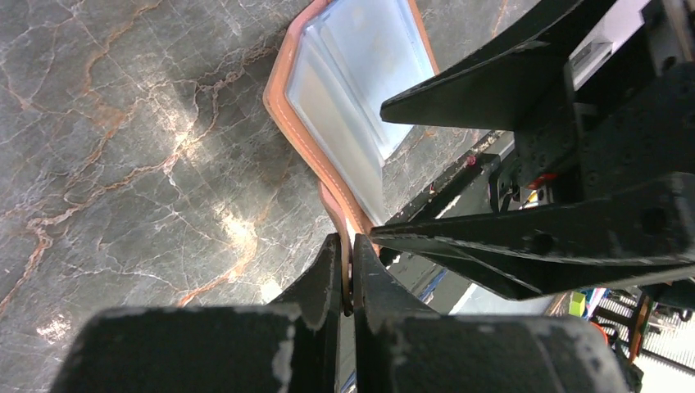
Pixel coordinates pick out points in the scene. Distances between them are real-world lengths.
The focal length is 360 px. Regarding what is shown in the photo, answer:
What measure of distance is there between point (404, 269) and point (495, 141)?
6.65 inches

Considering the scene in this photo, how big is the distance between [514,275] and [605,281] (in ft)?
0.13

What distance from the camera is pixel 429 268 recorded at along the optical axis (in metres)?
0.32

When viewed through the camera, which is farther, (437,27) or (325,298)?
(437,27)

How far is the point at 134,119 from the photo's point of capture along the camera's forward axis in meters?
0.14

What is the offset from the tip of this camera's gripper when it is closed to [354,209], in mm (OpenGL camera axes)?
(3, 13, -10)

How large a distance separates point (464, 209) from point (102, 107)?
0.29 metres

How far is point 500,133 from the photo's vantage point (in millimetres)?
363

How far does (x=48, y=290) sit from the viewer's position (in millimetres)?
132

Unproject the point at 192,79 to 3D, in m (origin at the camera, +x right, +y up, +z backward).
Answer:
(-0.069, 0.051, -0.150)

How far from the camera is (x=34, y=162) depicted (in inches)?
4.79

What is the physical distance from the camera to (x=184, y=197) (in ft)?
0.52

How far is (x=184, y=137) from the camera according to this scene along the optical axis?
0.503 ft

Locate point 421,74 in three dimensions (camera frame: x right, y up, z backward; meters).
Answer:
(0.046, 0.083, -0.239)

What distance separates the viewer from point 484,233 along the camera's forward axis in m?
0.13

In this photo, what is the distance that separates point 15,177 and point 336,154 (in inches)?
4.50

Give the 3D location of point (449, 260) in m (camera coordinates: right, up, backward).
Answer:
(0.047, -0.030, -0.173)

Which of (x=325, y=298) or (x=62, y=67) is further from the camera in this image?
(x=62, y=67)

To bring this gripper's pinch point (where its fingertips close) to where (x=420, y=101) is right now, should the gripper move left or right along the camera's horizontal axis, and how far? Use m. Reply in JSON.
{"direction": "right", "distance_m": 0.038}

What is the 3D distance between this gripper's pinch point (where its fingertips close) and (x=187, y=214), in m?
0.07

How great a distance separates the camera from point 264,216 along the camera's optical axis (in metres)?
0.19

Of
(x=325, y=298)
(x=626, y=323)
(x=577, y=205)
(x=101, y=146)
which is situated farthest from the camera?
(x=626, y=323)

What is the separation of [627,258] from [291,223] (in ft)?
0.50

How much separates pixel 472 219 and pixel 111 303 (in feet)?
0.50

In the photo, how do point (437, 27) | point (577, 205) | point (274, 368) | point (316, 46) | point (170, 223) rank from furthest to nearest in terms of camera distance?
point (437, 27) → point (316, 46) → point (170, 223) → point (577, 205) → point (274, 368)

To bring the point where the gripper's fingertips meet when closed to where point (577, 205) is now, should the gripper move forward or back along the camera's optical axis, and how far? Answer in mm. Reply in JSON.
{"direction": "back", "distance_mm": 37}
